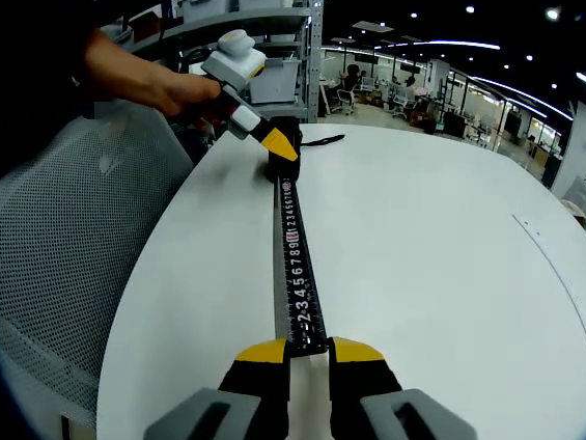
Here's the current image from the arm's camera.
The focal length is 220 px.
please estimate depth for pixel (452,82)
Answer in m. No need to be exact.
I'd estimate 3.69 m.

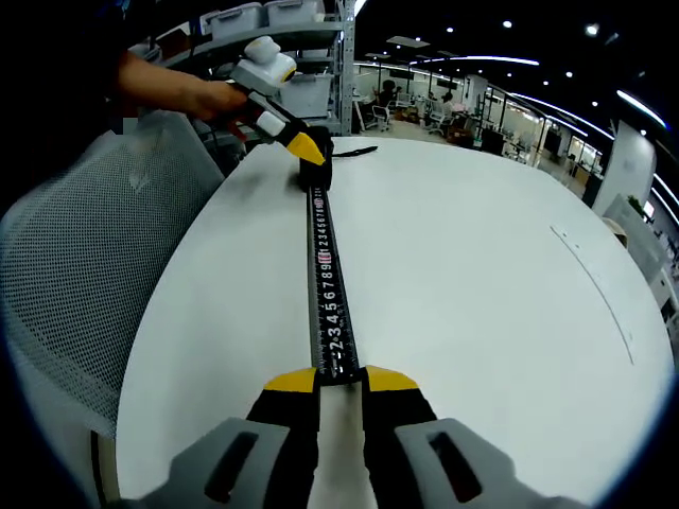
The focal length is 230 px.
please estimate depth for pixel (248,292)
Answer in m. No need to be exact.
I'd estimate 0.17 m.

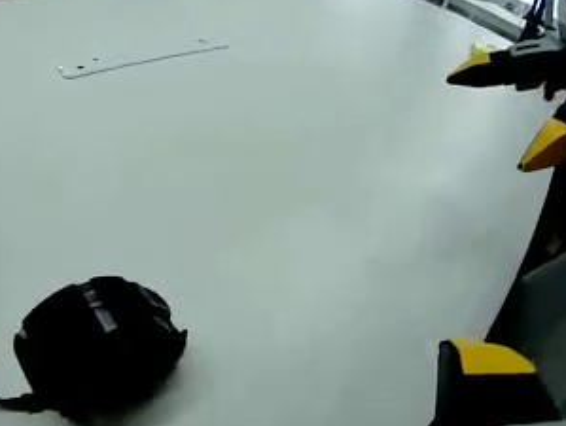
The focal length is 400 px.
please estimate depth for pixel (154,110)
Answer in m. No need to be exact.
I'd estimate 0.47 m.

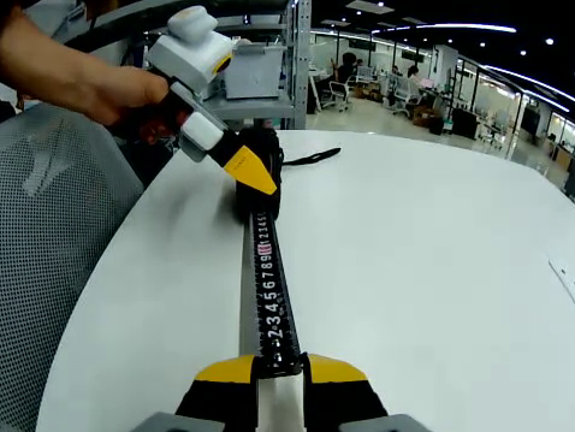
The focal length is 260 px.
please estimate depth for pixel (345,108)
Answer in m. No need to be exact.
I'd estimate 4.24 m.

